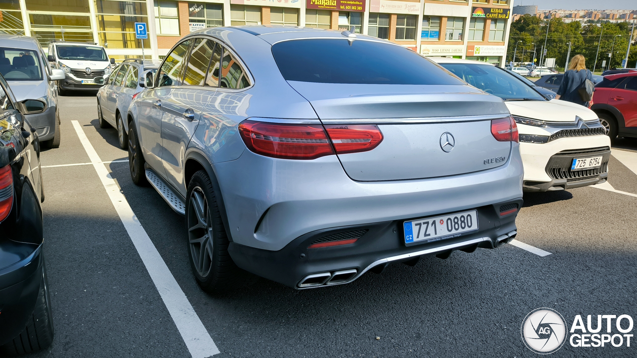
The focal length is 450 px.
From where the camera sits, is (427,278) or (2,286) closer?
(2,286)

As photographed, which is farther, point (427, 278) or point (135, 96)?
point (135, 96)

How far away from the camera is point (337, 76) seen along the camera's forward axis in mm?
2650

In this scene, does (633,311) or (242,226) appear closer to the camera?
(242,226)

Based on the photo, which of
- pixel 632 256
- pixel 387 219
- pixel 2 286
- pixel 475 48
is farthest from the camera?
pixel 475 48

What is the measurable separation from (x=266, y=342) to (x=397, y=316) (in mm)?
821

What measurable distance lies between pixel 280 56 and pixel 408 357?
1872mm

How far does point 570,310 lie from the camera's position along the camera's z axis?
112 inches

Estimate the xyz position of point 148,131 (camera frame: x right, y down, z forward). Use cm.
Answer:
(-160, -45, 425)

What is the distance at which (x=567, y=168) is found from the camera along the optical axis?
15.5ft

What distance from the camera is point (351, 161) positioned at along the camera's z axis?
2.21 meters

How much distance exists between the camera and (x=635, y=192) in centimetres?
571

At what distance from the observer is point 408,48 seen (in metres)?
3.72

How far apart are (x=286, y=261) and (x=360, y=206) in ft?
1.50

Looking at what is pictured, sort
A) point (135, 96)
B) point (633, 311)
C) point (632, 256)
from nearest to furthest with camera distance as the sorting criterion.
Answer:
point (633, 311) < point (632, 256) < point (135, 96)

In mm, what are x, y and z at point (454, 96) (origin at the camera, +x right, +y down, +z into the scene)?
(754, -458, 2504)

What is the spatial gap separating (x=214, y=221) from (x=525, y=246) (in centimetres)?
273

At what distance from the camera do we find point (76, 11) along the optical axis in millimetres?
31047

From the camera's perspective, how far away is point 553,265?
349 centimetres

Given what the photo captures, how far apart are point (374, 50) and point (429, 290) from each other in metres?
1.71

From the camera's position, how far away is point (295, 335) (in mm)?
2539

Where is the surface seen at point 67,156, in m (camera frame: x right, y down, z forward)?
(-3.96, -0.36, 7.12)

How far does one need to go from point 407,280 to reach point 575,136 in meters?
2.90
